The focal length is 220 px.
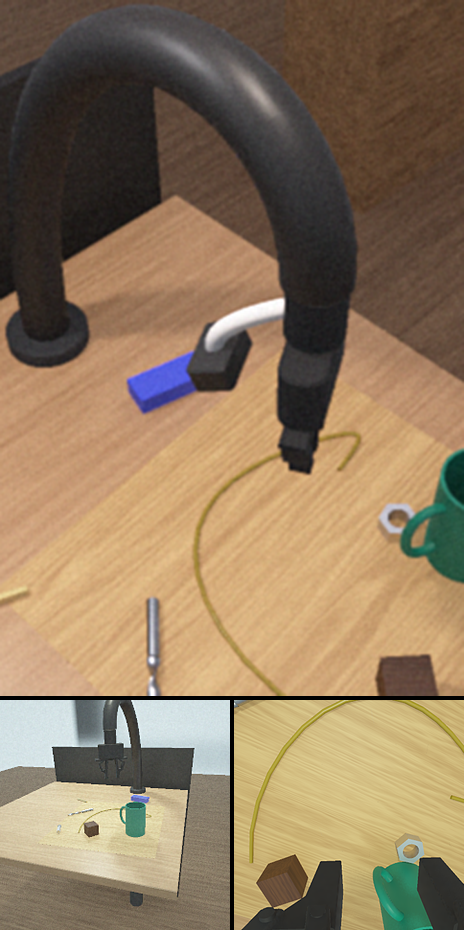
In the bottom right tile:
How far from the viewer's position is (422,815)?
272 mm

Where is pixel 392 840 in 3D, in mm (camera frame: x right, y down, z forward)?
(57, 33, 285)

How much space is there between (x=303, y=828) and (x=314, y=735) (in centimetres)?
11.3

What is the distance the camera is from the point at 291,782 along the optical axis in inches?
10.19

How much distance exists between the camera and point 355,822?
276 millimetres

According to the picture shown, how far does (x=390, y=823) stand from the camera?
0.277 metres

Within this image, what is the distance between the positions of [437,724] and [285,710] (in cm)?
16.4

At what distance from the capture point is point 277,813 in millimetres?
273

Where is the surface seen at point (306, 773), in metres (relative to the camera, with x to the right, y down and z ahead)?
(-0.050, -0.048, 0.255)

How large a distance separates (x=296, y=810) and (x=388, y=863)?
143 mm

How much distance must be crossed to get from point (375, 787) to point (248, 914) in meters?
0.266

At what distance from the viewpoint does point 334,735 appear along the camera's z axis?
9.45 inches

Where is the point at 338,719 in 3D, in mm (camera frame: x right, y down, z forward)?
(-11, -103, 234)

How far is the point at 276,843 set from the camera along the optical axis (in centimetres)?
28.8

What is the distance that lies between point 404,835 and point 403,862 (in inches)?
1.67

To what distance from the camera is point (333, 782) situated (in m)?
0.259

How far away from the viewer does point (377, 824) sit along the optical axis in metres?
0.277
